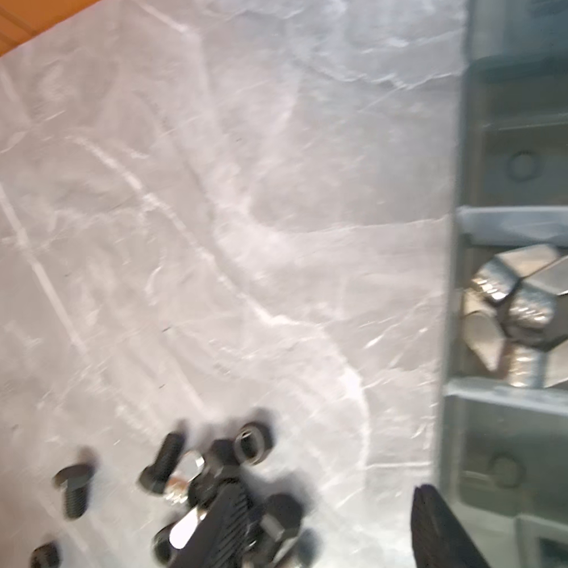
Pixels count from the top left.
Input: If the image were cropped to keep only x < width / 2, would the black screw @ (x=72, y=477) be cut out?
Output: No.
Input: If you cut the photo in half but wanted to keep the small black nut @ (x=46, y=554), which half would you keep, right or left?
Output: Left.
